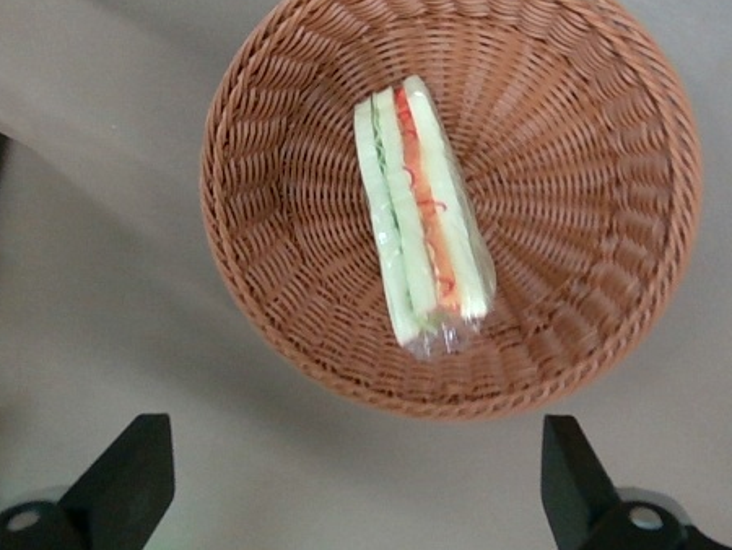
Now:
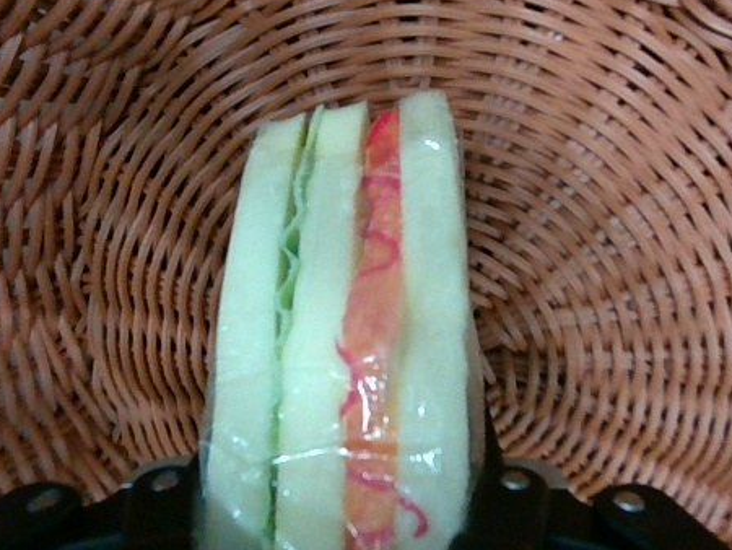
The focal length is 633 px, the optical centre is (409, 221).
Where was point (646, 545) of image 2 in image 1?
on the gripper
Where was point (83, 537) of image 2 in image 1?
on the gripper
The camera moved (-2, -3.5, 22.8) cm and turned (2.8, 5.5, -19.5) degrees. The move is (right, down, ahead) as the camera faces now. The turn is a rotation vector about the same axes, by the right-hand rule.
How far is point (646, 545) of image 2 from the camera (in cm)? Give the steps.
In image 1: it moves with the camera, so can't triangulate
Depth ≈ 9.6 cm
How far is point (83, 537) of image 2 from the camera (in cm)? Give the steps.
In image 1: it moves with the camera, so can't triangulate
Depth ≈ 10.6 cm
